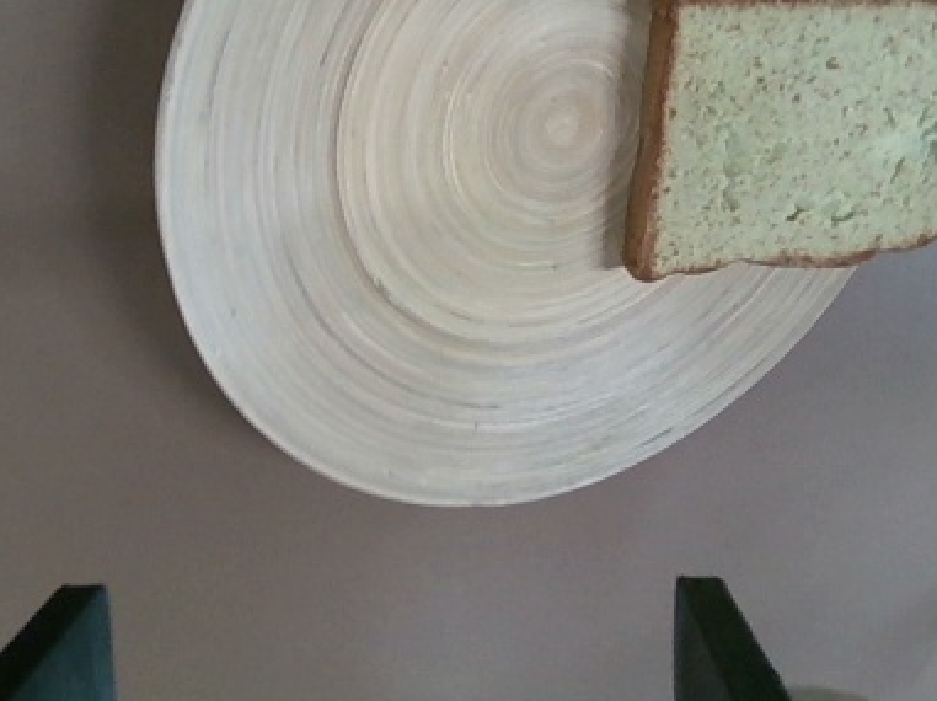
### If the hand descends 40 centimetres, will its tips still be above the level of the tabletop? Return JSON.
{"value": false}

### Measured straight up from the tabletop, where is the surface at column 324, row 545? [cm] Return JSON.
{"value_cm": 0.0}

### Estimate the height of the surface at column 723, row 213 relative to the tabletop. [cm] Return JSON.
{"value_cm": 3.7}

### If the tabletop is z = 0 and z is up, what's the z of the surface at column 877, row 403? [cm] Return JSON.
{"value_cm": 0.0}

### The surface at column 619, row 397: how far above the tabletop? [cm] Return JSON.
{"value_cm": 2.7}

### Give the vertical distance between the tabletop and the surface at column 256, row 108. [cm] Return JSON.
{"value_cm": 2.8}

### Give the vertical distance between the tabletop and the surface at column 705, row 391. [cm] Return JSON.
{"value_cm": 3.6}

